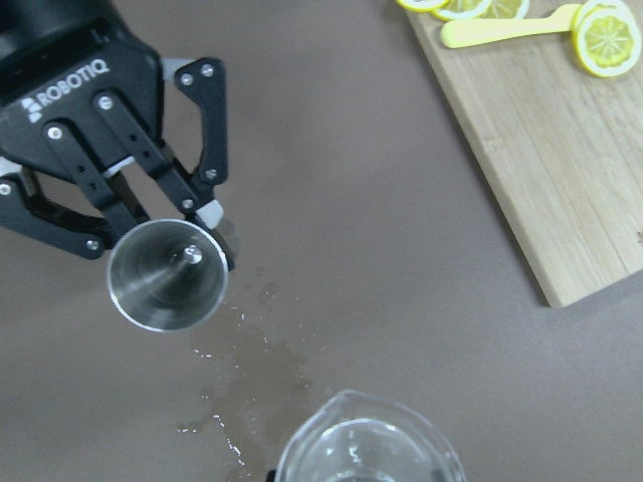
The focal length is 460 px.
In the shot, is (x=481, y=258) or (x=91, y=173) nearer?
(x=91, y=173)

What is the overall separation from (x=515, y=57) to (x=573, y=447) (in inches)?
12.84

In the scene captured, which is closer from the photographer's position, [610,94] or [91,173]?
[91,173]

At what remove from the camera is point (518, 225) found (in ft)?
1.25

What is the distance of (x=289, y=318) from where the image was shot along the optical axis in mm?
376

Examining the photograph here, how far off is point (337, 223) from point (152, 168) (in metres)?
0.21

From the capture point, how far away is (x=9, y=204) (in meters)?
0.19

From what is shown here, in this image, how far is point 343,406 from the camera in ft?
1.20

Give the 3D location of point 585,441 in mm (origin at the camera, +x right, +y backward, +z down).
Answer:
(212, -374, 163)

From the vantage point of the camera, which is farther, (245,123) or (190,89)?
(245,123)

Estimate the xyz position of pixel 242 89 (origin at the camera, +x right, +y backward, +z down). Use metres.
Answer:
(-0.069, -0.400, -0.129)

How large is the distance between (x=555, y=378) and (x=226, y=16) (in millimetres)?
415

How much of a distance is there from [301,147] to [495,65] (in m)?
0.18

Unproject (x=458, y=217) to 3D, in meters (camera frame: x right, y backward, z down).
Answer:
(0.115, -0.394, -0.019)

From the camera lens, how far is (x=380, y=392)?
1.218 ft

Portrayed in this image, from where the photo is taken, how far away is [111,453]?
35.5 centimetres

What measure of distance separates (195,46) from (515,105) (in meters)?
0.28

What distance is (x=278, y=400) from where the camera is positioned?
0.37 meters

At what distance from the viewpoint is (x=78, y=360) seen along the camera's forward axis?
0.36 meters

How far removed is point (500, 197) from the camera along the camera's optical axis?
0.39 meters

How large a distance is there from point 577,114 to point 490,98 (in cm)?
7.5
